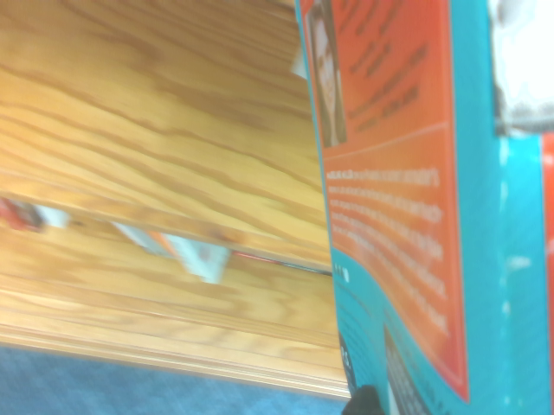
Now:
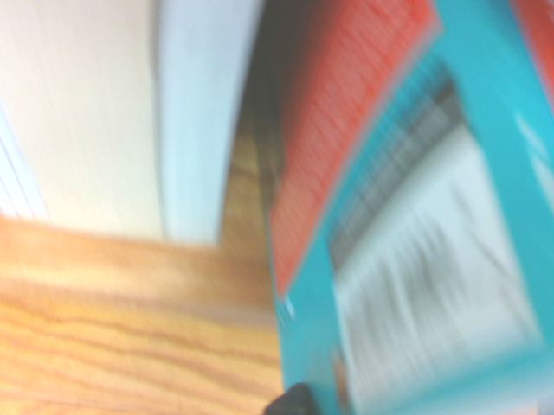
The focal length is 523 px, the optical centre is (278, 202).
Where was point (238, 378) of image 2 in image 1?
[174, 176]
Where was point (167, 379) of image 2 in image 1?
[108, 168]
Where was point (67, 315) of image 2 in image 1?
[16, 99]
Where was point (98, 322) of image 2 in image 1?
[45, 110]
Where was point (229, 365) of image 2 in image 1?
[167, 165]
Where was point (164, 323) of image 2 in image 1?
[108, 122]
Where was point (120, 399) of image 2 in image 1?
[63, 176]
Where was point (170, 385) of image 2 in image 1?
[110, 172]
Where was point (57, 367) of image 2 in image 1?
[4, 141]
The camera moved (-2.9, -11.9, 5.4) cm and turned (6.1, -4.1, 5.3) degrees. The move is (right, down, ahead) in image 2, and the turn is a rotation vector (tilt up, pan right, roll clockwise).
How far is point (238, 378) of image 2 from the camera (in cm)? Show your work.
Match in image 1: (174, 176)
Lens distortion: small
With the camera's turn undone = (174, 176) rotated by (-6.1, 4.1, -5.3) degrees = (213, 240)
Disparity in y = 240 - 378 = -138 px
Pixels from centre = 240 - 202 = 38 px
Depth = (focal length * move down - pixels from centre * move ahead) / disparity = (523 * (-11.9) - 38 * 5.4) / (-138) = (-6223.7 - 205.2) / (-138) = -6428.9 / (-138) = 46.6 cm
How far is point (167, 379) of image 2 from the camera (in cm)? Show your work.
Match in image 1: (108, 168)
Lens distortion: small
With the camera's turn undone = (108, 168) rotated by (-6.1, 4.1, -5.3) degrees = (149, 238)
Disparity in y = 238 - 379 = -141 px
Pixels from centre = 238 - 202 = 36 px
Depth = (focal length * move down - pixels from centre * move ahead) / disparity = (523 * (-11.9) - 36 * 5.4) / (-141) = (-6223.7 - 194.4) / (-141) = -6418.1 / (-141) = 45.5 cm
